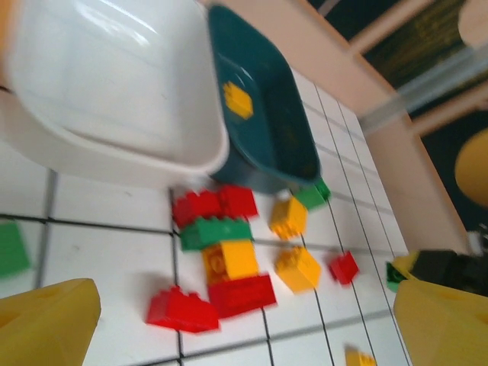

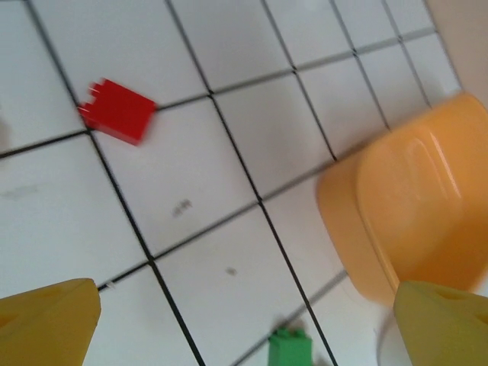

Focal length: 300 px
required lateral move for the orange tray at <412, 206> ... Right
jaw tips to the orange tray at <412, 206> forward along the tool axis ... 22.9 centimeters
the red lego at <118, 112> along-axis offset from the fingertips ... 13.4 centimeters
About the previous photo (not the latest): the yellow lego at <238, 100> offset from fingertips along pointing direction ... 34.6 centimeters
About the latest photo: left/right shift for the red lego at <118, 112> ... Left 8.6 centimeters
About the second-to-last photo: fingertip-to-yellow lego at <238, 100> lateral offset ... Left 0.9 centimeters
